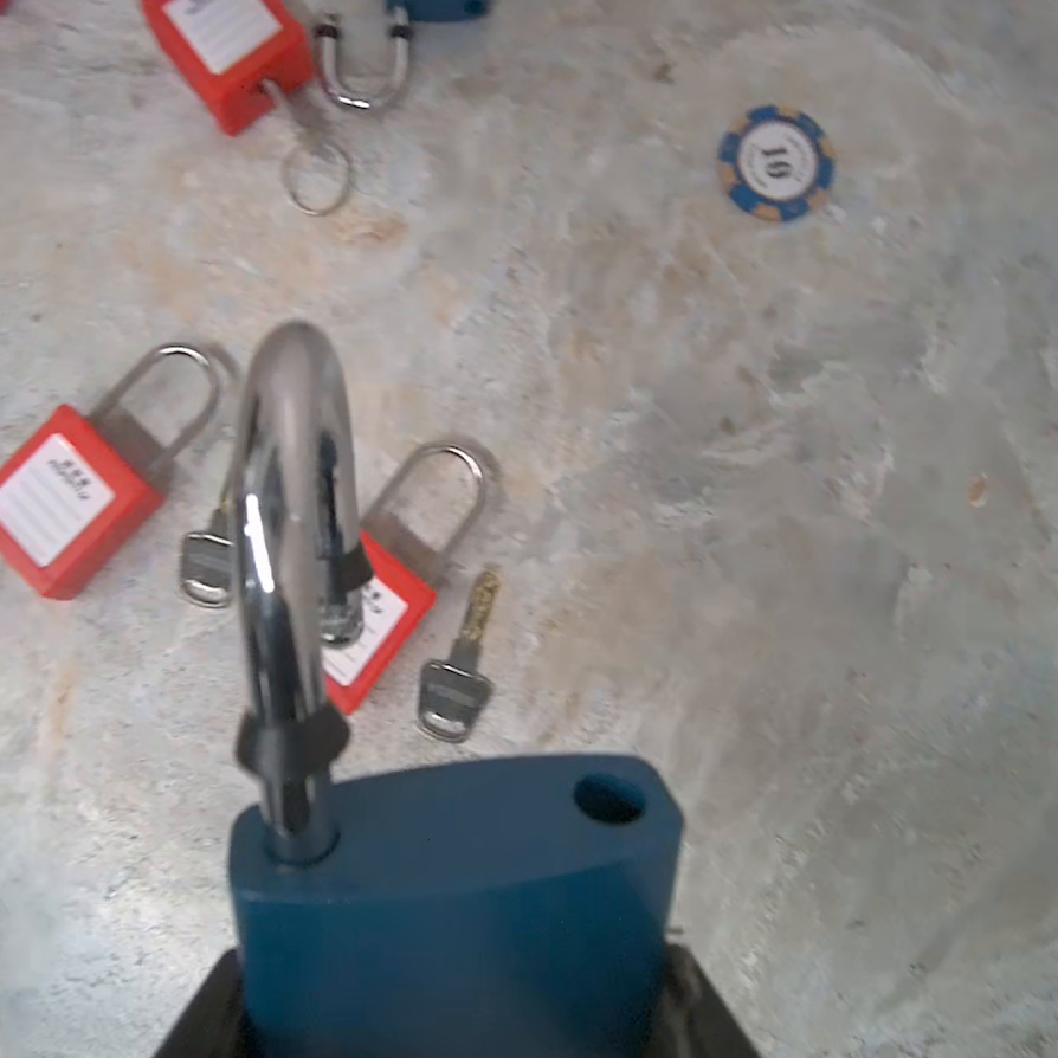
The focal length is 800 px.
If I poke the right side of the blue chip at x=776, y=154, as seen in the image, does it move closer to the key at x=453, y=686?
Yes
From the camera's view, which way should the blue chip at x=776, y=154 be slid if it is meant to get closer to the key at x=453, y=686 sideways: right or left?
Left
